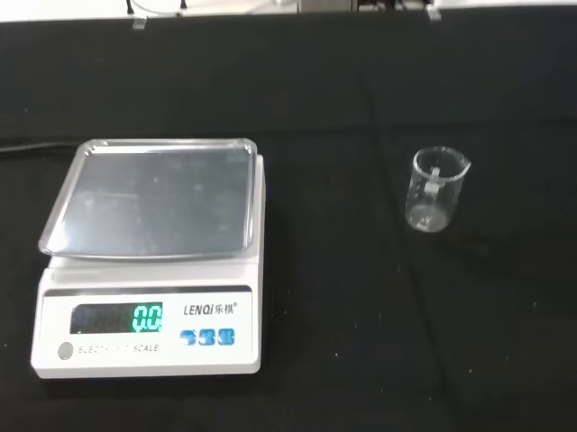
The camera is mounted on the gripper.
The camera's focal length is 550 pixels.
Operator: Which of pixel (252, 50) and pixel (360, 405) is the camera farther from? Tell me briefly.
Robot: The farther one is pixel (252, 50).
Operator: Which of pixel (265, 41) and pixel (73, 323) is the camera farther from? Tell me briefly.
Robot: The farther one is pixel (265, 41).
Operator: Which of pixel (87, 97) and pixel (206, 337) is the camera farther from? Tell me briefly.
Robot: The farther one is pixel (87, 97).
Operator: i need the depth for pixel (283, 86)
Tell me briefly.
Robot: About 800 mm.
